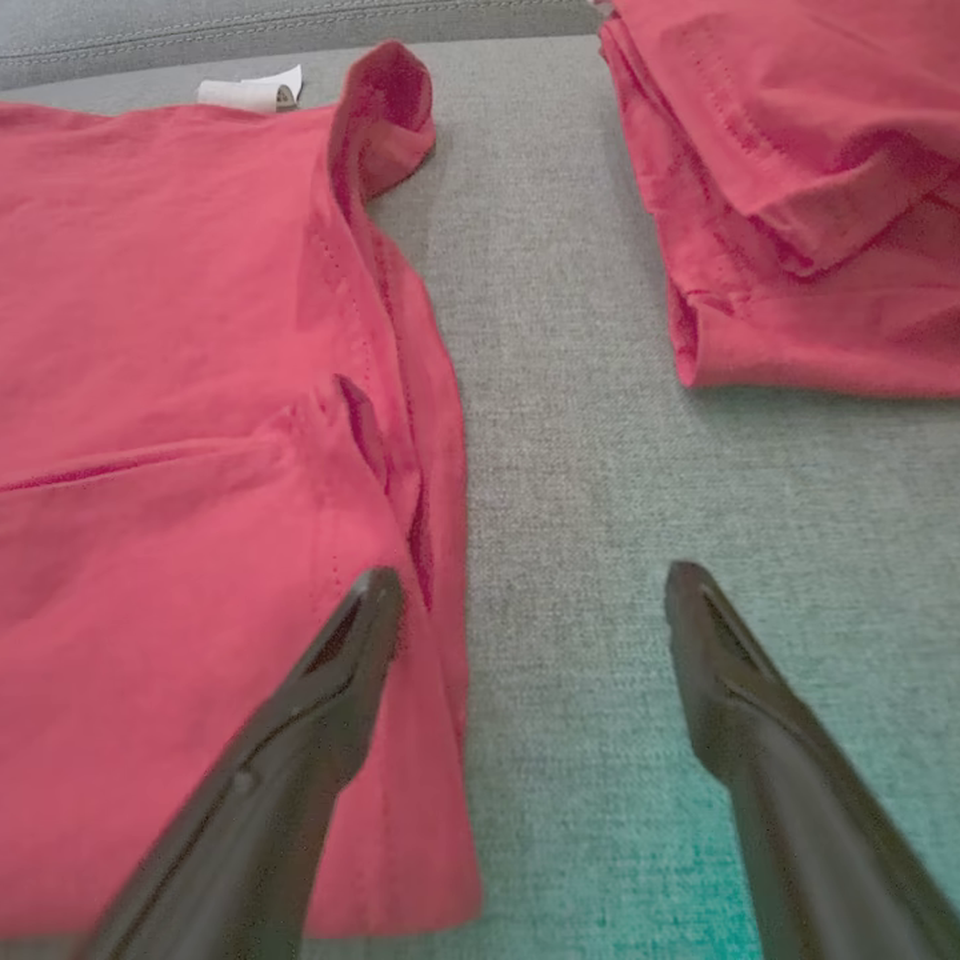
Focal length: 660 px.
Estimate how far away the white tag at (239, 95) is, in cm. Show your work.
Actual size ~ 3.6 cm
Opposite edges: (198, 102), (302, 86)
Apparent size = sqrt((302 - 198)**2 + (102 - 86)**2) = 105 px
Depth = focal length * actual size / apparent size = 660 * 3.6 / 105 = 22.6 cm
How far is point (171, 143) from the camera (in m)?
0.203
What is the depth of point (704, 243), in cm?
15.5
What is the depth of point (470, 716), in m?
0.113
